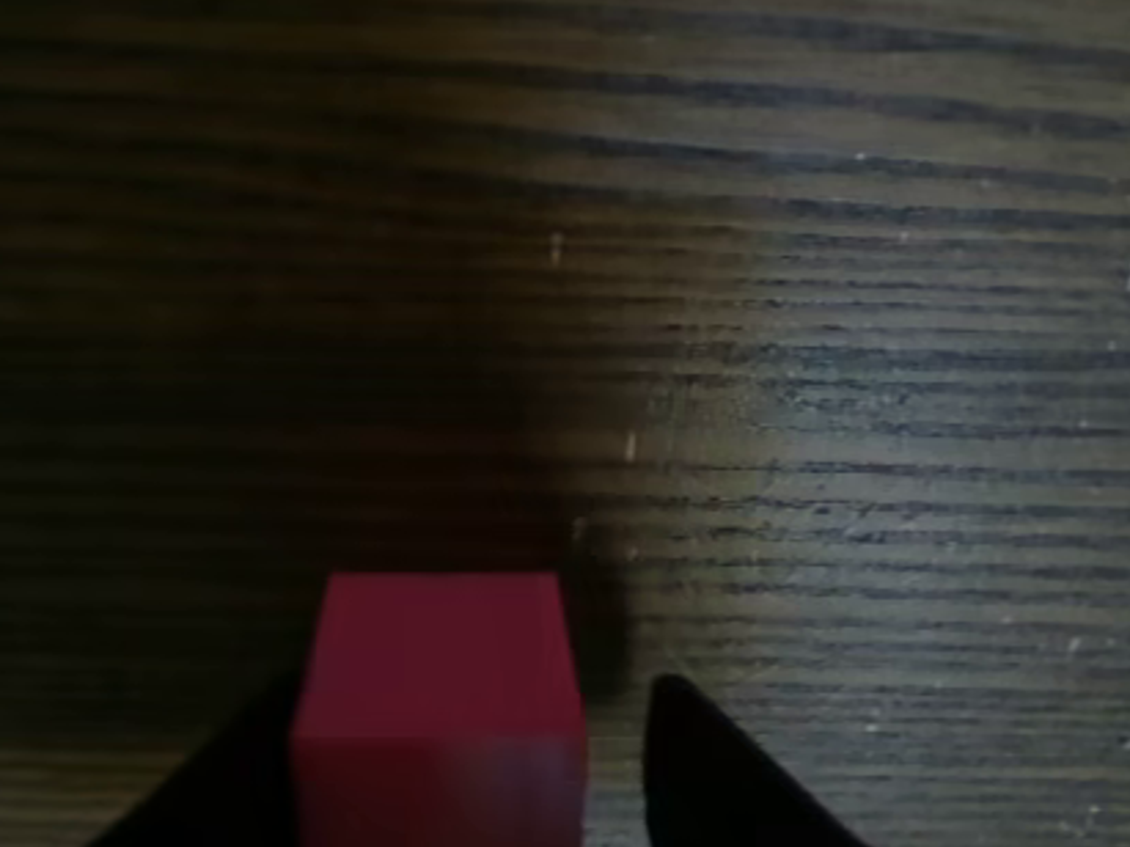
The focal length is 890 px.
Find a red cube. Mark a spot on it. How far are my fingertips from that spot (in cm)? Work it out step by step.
Where the fingertips would meet: at (474, 728), depth: about 9.6 cm
Red cube: at (441, 713), depth: about 7.9 cm
Forward = object depth - fingertip depth = 7.9 - 9.6 = -1.7 cm
Right of the fingertips: about -0.3 cm
Down from the fingertips: about -0.8 cm
Distance = sqrt(forward^2 + right^2 + down^2) = sqrt((-1.7)^2 + (-0.3)^2 + (-0.8)^2) = 1.9 cm
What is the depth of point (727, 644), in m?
0.105
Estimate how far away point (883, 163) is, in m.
0.088
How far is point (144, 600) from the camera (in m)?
0.102
